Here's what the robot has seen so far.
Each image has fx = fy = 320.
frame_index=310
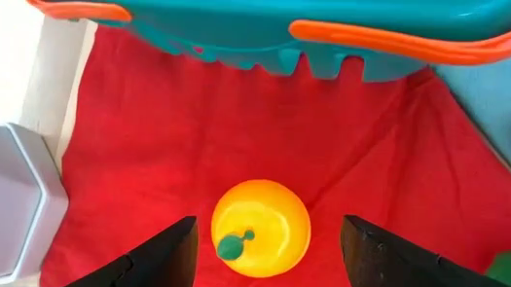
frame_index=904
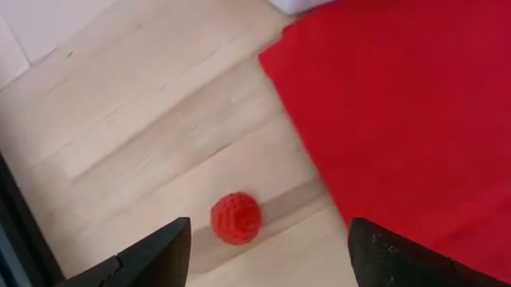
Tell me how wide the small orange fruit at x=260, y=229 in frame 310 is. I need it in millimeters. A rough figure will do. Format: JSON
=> {"estimate_mm": 50}
